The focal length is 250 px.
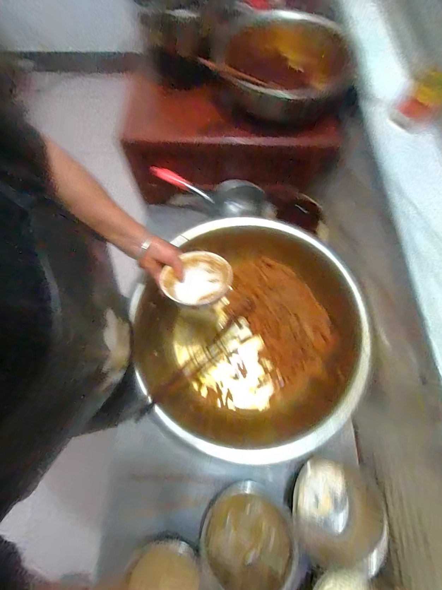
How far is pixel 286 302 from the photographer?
2.329 feet

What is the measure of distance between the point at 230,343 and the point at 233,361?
0.049 meters

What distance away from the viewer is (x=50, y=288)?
206 millimetres

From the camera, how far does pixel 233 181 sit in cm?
82.3

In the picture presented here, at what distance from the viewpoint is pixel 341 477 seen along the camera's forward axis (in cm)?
58.3

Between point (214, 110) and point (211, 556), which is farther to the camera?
point (214, 110)

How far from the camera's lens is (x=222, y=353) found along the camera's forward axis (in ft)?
2.314

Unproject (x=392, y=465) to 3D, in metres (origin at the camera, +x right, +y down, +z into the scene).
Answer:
(0.363, 0.360, 0.530)

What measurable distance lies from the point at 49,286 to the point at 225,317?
0.564m

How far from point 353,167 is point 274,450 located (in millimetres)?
733

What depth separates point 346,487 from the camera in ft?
1.873

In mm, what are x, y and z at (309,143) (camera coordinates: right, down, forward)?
(246, -422, 697)

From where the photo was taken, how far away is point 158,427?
66.5 cm

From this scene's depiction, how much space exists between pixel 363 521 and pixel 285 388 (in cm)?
29.6

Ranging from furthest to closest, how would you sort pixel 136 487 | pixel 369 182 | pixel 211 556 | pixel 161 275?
pixel 369 182 > pixel 136 487 > pixel 211 556 > pixel 161 275

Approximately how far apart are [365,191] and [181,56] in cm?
60.9

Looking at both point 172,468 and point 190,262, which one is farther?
point 172,468

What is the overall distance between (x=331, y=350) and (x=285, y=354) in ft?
0.378

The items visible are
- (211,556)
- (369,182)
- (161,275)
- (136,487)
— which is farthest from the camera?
(369,182)

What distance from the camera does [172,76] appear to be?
70.1 cm

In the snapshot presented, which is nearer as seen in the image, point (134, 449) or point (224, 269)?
point (224, 269)

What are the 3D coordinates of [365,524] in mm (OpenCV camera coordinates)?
(304, 481, 525)

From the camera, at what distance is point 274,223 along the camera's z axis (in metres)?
0.667
